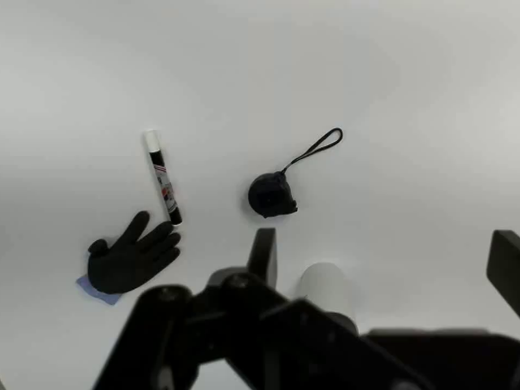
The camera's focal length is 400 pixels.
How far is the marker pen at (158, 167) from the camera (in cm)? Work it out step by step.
Actual size ≈ 14.5 cm
Endpoints: (148, 130), (176, 225)
Apparent size = √((176 − 148)² + (225 − 130)²) = 99 px
Depth = focal length × actual size ÷ apparent size = 400 × 14.5 ÷ 99 = 58.6 cm
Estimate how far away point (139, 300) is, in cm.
10.7
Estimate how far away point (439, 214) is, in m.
0.622
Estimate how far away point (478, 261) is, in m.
0.662
